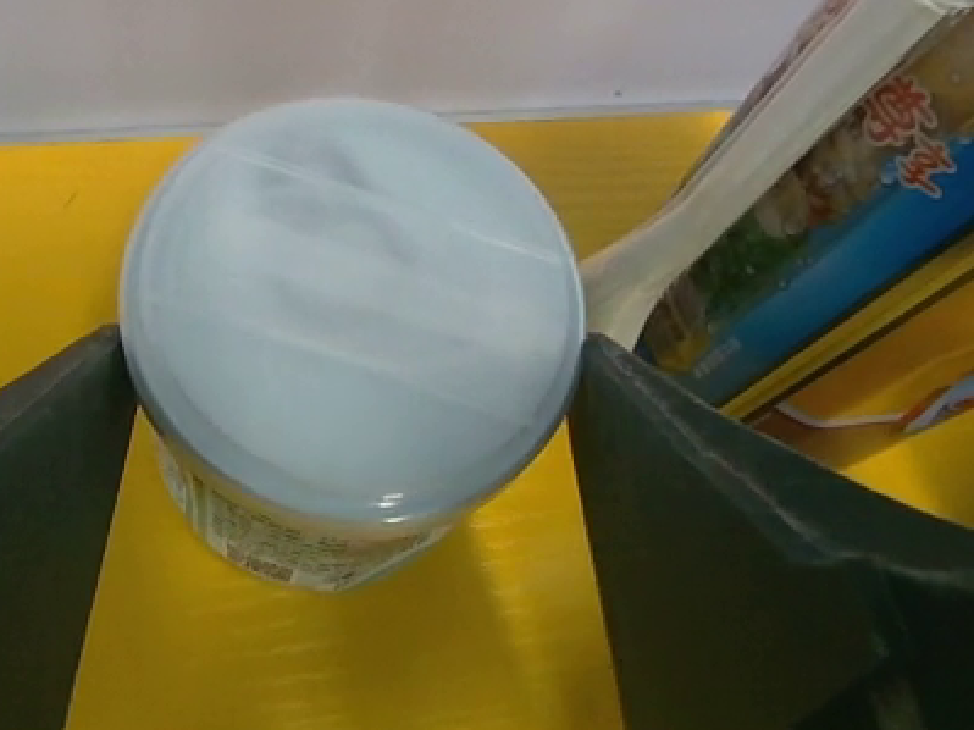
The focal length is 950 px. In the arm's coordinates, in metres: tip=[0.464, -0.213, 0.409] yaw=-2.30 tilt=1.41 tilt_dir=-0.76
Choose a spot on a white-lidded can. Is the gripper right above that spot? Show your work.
White-lidded can: at (350, 286)
Going straight down, the gripper lands at: (340, 350)
Error right in the image: about -0.002 m
Error up in the image: about 0.002 m
Image right, in the arm's axes = (cos(yaw), sin(yaw)) = (cos(-2.30), sin(-2.30)) = (-0.666, -0.746)
Image up, in the arm's axes = (-sin(yaw), cos(yaw)) = (0.746, -0.666)
Move = error right * image right + error up * image up = -0.002 * (-0.666, -0.746) + 0.002 * (0.746, -0.666) = (0.003, 0.000) m
New position = tip + move = (0.464, -0.213) + (0.003, 0.000) = (0.467, -0.213) m
Length of the move = sqrt(0.003^2 + 0.000^2) = 0.003 m
Lined up (within 0.02 m)? 0.003 < 0.02, so yes
